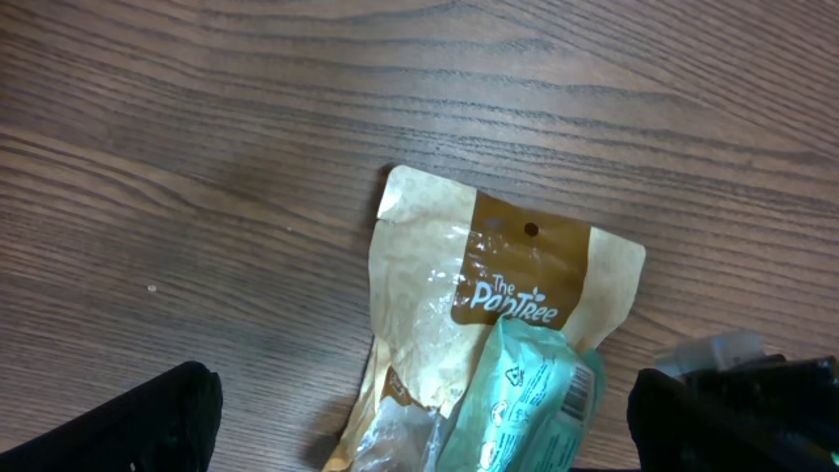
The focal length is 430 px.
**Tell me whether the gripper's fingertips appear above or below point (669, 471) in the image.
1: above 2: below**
1: above

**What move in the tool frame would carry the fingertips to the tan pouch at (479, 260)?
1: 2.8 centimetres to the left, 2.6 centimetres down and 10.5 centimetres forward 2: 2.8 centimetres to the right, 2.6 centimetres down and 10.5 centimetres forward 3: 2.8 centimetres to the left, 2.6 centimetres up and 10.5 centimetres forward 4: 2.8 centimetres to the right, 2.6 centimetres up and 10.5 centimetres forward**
2: 2.8 centimetres to the right, 2.6 centimetres down and 10.5 centimetres forward

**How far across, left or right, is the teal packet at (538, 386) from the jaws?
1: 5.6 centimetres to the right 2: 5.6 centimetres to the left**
1: 5.6 centimetres to the right

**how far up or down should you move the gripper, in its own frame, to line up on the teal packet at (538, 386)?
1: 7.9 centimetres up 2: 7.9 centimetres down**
2: 7.9 centimetres down

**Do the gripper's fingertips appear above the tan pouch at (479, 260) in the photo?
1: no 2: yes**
1: no

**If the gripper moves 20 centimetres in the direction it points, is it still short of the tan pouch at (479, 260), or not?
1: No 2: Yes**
1: No

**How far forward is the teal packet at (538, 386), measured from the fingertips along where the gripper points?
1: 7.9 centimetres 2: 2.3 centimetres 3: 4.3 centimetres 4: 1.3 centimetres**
1: 7.9 centimetres

